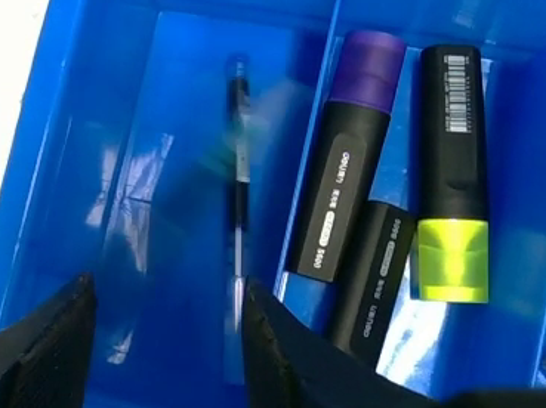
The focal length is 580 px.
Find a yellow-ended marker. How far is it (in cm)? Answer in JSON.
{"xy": [450, 188], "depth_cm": 22.5}
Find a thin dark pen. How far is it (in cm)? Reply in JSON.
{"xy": [236, 188], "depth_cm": 25.6}
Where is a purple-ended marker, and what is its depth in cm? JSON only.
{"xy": [346, 157], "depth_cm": 23.4}
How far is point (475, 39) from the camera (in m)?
0.229
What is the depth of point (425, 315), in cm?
23.8
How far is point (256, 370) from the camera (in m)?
0.108
